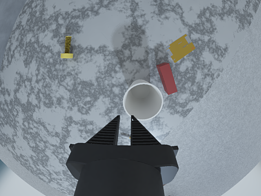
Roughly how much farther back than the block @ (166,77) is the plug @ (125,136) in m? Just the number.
0.102
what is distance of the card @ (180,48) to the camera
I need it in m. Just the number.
0.323
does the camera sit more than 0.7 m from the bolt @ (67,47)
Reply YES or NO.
NO.
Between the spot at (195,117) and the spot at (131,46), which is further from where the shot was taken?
spot at (195,117)
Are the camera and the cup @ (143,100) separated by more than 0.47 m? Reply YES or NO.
NO.
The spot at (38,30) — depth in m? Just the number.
0.300
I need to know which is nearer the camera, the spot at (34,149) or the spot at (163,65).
spot at (163,65)
